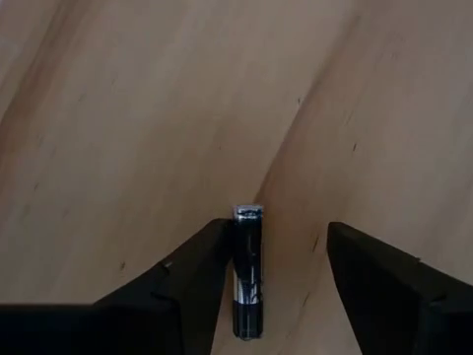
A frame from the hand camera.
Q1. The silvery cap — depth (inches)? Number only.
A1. 3.8

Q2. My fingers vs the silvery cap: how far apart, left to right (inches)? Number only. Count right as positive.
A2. -0.4

